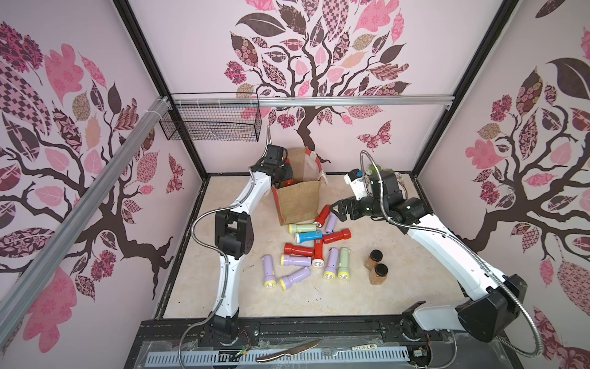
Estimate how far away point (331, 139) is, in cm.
113.0
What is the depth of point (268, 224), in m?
1.03
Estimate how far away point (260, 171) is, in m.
0.72
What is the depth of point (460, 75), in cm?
89.2
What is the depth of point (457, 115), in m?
0.97
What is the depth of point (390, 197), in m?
0.57
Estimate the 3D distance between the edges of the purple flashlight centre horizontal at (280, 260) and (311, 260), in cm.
12.2
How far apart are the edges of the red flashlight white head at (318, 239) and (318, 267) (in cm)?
11.6
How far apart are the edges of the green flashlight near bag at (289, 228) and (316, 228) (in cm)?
12.2
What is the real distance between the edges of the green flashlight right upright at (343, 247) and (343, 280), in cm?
12.6
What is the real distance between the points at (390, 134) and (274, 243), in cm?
78.4
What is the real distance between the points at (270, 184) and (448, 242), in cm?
51.4
